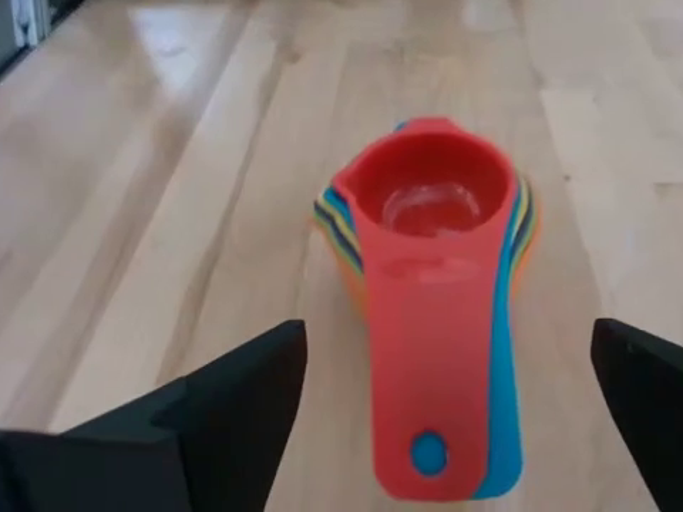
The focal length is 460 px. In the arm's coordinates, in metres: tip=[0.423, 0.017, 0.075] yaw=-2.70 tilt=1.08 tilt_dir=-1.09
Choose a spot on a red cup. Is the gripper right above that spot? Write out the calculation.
Red cup: at (437, 199)
Where the gripper would land: (447, 371)
Error right in the image: about 0.001 m
Error up in the image: about 0.084 m
Image right, in the arm's axes = (cos(yaw), sin(yaw)) = (cos(-2.70), sin(-2.70)) = (-0.904, -0.427)
Image up, in the arm's axes = (-sin(yaw), cos(yaw)) = (0.427, -0.904)
Move = error right * image right + error up * image up = 0.001 * (-0.904, -0.427) + 0.084 * (0.427, -0.904) = (0.035, -0.076) m
Goal = tip + move = (0.423, 0.017) + (0.035, -0.076) = (0.458, -0.059) m
Distance to move = sqrt(0.035^2 + (-0.076)^2) = 0.084 m
Lined up (within 0.02 m)? 0.084 >= 0.02, so no
